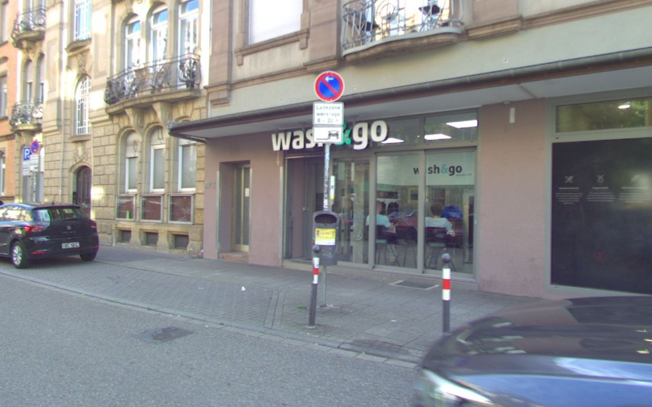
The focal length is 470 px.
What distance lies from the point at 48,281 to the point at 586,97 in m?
9.54

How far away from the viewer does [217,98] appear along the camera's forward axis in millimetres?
11752

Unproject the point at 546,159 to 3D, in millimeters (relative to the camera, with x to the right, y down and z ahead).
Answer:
(3304, -643, 7149)

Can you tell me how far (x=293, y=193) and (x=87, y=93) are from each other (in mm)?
10649

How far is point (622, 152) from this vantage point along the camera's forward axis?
652 centimetres

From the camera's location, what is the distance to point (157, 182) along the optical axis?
47.2 ft

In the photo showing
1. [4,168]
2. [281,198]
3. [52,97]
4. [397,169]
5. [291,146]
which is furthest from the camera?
[4,168]

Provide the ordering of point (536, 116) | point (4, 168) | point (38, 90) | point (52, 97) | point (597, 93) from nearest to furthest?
point (597, 93) < point (536, 116) < point (52, 97) < point (38, 90) < point (4, 168)

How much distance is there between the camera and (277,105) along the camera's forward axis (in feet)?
29.0

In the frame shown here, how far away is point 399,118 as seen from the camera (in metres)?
8.73

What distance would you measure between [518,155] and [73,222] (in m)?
9.43

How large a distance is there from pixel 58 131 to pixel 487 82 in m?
16.2

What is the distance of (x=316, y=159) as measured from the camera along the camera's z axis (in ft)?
35.4

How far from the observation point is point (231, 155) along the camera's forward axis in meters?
11.4

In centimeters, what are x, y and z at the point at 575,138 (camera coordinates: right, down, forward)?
(359, -92, 688)

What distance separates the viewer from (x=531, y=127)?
7.23 meters

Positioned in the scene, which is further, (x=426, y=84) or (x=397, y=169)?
(x=397, y=169)

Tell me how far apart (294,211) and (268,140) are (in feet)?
5.46

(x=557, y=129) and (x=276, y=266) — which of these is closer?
(x=557, y=129)

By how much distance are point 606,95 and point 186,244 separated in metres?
10.3

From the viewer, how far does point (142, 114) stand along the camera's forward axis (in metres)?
14.0

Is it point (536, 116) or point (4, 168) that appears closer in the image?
point (536, 116)

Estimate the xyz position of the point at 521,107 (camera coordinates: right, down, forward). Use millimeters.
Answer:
(3022, -1441, 7348)
